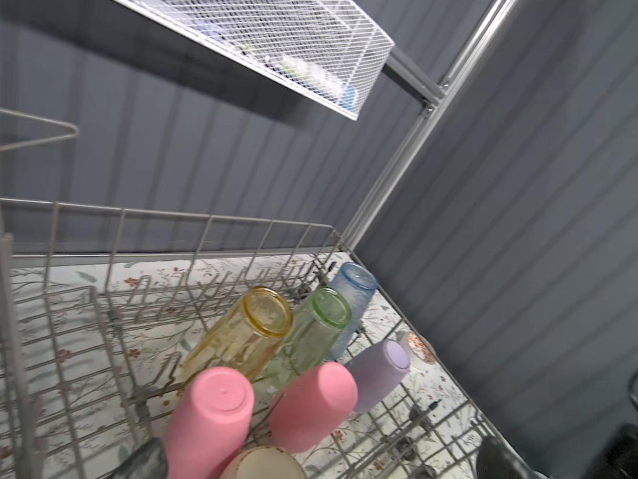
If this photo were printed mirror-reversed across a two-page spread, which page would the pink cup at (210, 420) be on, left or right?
right
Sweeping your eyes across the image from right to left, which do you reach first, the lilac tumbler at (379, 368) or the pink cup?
the lilac tumbler
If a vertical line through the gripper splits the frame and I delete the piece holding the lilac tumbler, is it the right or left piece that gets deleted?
right
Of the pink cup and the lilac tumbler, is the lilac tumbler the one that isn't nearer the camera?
yes
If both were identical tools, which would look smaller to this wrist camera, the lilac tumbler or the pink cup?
the lilac tumbler
